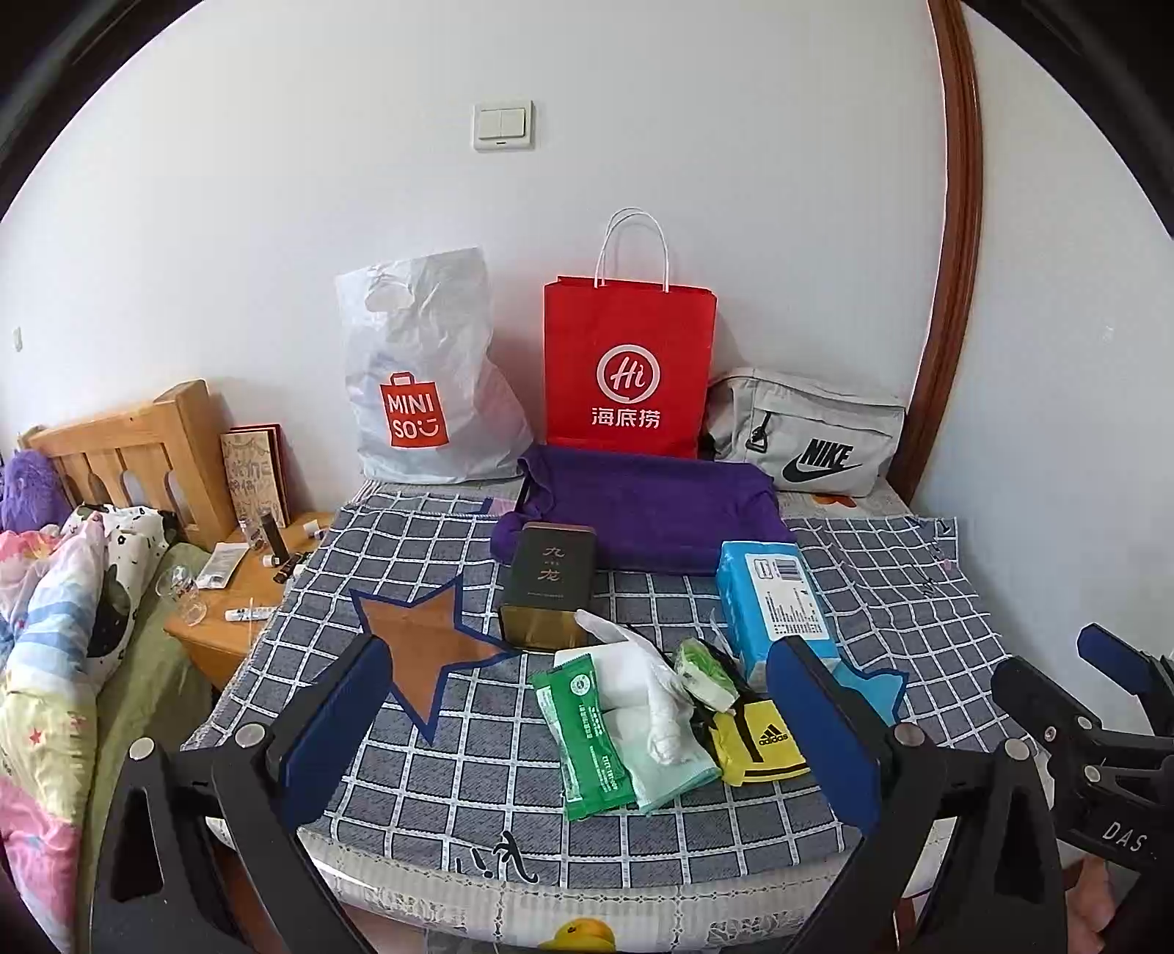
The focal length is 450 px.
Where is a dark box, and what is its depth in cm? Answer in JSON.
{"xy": [552, 568], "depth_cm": 41.7}
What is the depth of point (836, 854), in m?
0.233
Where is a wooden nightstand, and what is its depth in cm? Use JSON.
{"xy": [213, 643], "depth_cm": 54.9}
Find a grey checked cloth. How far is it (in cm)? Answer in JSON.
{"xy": [470, 803], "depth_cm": 28.4}
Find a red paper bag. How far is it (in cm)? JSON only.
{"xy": [625, 349], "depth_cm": 57.4}
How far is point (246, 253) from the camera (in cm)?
55.7
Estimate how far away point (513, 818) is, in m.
0.276
